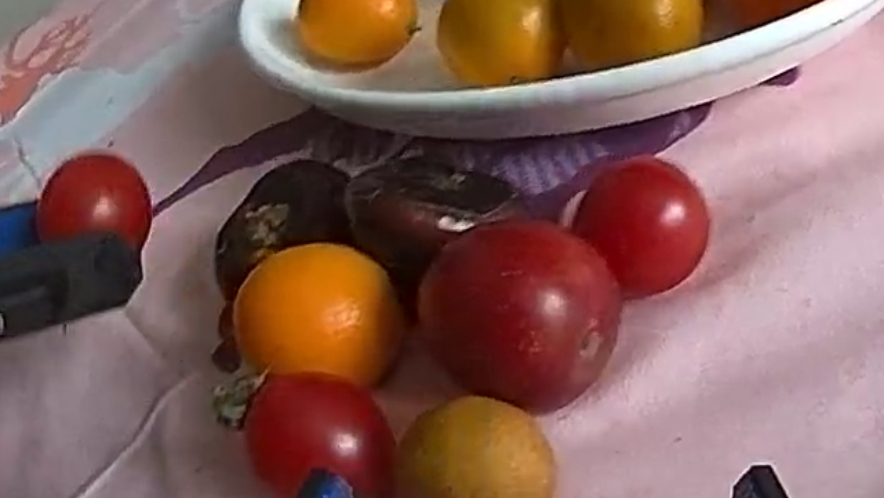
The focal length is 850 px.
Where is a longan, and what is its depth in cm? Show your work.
Pixel: (475, 471)
Edges: (397, 469), (556, 469)
Apparent span = 556 - 397 = 159 px
Real span ~ 2.8 cm
Distance = focal length * real span / apparent span = 850 * 2.8 / 159 = 15.0 cm
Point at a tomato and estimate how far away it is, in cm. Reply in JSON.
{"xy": [95, 197], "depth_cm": 17.2}
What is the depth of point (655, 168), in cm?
18.2
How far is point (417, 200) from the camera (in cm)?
18.3
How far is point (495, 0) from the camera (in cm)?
22.4
